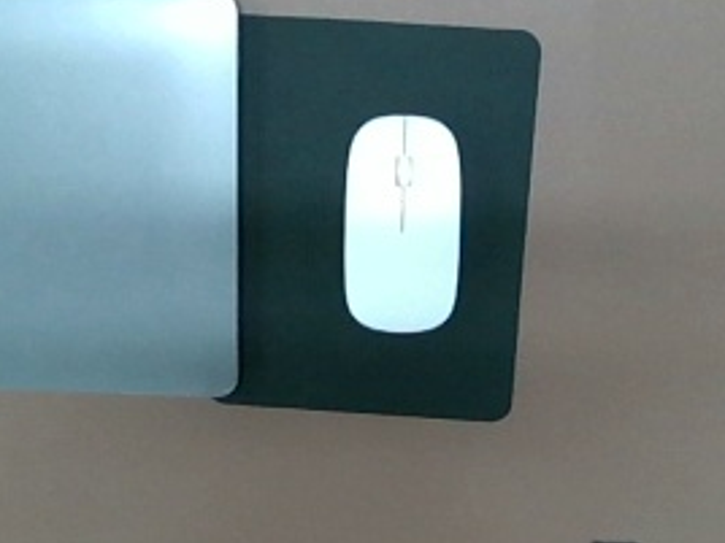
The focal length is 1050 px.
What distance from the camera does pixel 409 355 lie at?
561 millimetres

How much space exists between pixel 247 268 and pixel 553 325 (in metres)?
0.163

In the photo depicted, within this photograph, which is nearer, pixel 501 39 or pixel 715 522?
pixel 501 39

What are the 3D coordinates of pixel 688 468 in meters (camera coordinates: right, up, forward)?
(0.174, -0.104, 0.574)

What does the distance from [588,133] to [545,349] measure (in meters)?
0.116

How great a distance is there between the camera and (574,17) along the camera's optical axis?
20.33 inches

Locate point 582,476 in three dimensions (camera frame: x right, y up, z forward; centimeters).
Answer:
(11.8, -10.9, 57.6)

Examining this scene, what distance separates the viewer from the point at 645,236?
1.782 ft

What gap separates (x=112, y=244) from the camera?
54.0 cm

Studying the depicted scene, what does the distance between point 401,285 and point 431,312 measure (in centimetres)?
2.1

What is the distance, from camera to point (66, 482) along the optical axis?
1.920 ft

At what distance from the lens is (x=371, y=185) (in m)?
0.535

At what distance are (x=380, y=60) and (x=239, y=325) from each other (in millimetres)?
156

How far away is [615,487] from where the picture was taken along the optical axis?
0.578 meters

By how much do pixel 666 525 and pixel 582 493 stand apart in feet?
0.161

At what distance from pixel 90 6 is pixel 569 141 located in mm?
250

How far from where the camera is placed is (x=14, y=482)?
586 mm

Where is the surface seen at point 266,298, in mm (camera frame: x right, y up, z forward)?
(-50, -13, 554)

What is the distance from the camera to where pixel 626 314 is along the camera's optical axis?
55.4cm

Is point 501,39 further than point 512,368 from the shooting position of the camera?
No
